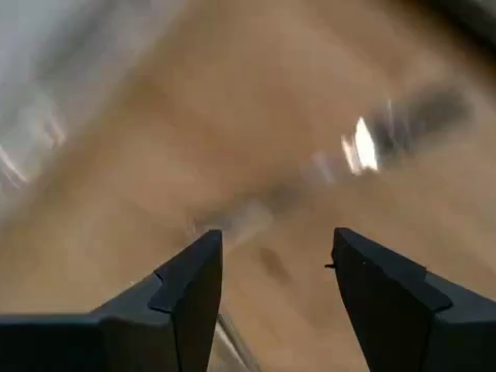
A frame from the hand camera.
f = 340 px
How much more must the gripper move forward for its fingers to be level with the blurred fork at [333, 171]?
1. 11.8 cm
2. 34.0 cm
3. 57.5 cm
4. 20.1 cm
1
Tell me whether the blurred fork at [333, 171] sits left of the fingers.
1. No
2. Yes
1
